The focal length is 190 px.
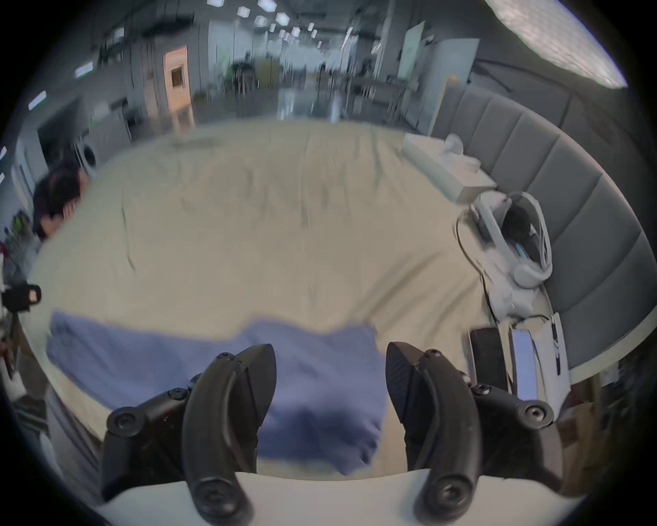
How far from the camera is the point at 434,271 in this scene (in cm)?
29.5

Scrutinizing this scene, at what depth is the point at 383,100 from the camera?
12.796 ft

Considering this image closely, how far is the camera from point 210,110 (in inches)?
120.82

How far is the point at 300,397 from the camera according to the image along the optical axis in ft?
0.580

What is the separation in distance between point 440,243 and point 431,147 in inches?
15.72

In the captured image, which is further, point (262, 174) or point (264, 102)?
point (264, 102)

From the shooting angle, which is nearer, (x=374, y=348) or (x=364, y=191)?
(x=374, y=348)

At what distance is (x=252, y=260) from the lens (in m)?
0.274

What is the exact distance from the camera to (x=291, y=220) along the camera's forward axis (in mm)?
328

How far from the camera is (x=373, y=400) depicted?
7.10 inches

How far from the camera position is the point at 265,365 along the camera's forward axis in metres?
0.097

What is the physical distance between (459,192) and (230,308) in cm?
56.1

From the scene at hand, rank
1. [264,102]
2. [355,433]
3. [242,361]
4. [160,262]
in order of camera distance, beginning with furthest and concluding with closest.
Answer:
[264,102] > [160,262] > [355,433] > [242,361]

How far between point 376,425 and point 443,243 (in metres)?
0.326

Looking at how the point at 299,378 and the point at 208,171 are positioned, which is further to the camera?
the point at 208,171

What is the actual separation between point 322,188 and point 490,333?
417 mm

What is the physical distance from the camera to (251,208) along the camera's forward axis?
33.6 cm

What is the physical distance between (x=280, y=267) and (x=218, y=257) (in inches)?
3.97

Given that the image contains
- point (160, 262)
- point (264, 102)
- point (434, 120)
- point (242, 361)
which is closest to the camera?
point (242, 361)

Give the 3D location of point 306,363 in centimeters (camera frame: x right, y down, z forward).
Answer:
(-2.5, 11.3, 20.0)

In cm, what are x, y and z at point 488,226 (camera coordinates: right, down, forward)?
(36.3, -8.3, 34.1)

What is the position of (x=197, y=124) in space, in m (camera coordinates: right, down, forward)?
(-2.443, -2.587, 2.477)

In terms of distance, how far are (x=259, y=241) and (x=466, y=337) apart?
35.3 cm
